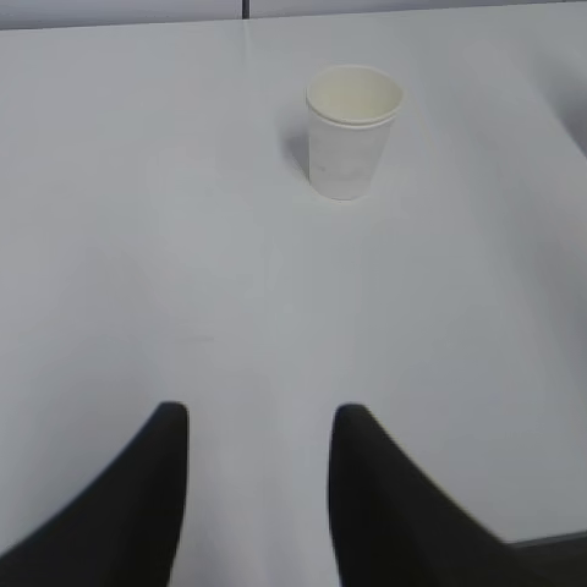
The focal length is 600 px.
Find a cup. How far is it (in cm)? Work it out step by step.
Position in the image: (355, 100)
Opposite edges: (318, 190), (365, 66)
Size in the image = √((365 - 318)² + (190 - 66)²) = 133 px
Physical size ≈ 10.3 cm
Depth = focal length · physical size / size in the image = 600 · 10.3 / 133 = 46.5 cm
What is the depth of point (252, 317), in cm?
42.9
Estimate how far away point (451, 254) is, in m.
0.46
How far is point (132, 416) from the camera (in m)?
0.38
